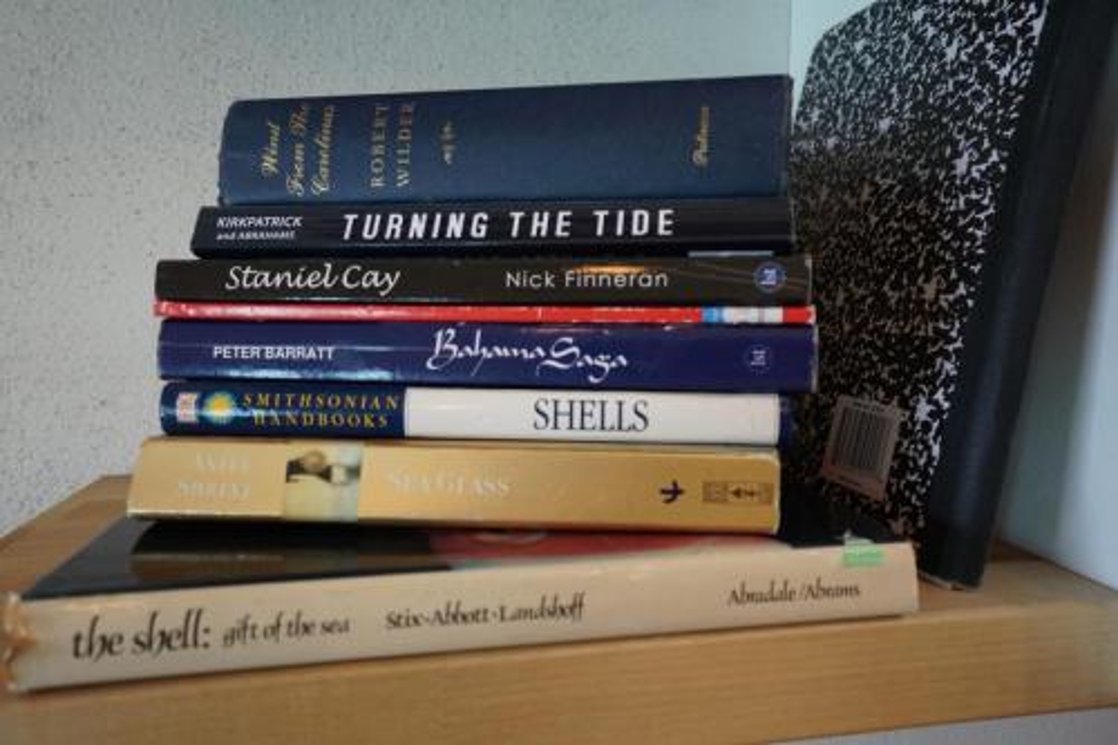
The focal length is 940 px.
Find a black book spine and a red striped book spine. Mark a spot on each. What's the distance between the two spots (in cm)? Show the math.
Black book spine: at (495, 283), depth ≈ 32.5 cm
Red striped book spine: at (486, 314), depth ≈ 32.5 cm
Gap in the image plane ≈ 1.1 cm
Depth gap = 32.5 - 32.5 = 0.0 cm
Straight-line distance = √(gap in the image plane² + depth gap²) = √(1.1² + 0.0²) = 1.1 cm
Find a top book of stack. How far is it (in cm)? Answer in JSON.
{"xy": [506, 171], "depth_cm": 34.2}
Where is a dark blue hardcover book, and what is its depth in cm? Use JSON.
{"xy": [495, 356], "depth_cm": 32.2}
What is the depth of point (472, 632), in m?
0.285
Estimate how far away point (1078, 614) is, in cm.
31.1
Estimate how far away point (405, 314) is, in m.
0.329
